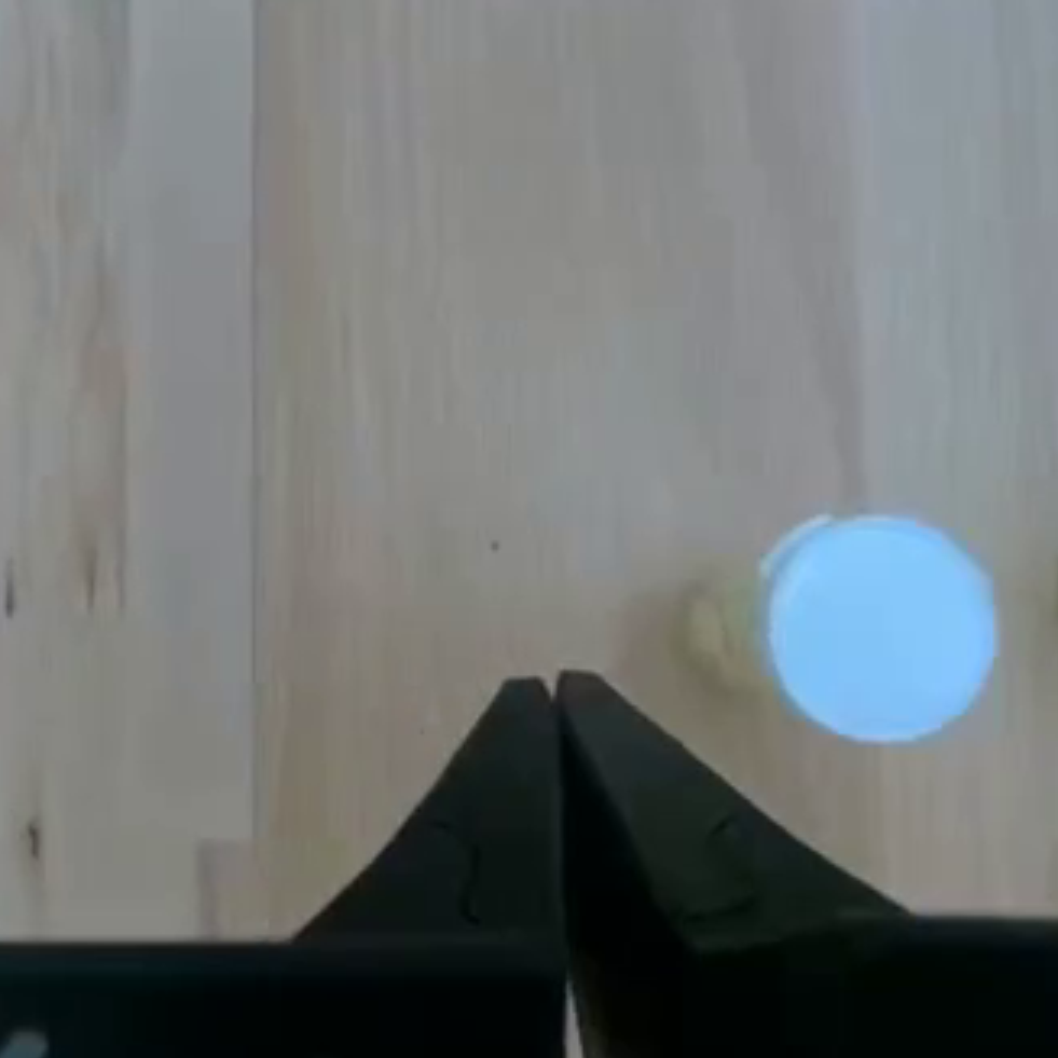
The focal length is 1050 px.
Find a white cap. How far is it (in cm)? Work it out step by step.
Position in the image: (881, 616)
Edges: (765, 630), (994, 630)
Size in the image = 994 - 765 = 229 px
Physical size ~ 2.7 cm
Depth = focal length * physical size / size in the image = 1050 * 2.7 / 229 = 12.4 cm
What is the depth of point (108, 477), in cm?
33.6
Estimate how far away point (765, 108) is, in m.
0.187
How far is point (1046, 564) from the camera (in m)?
0.179
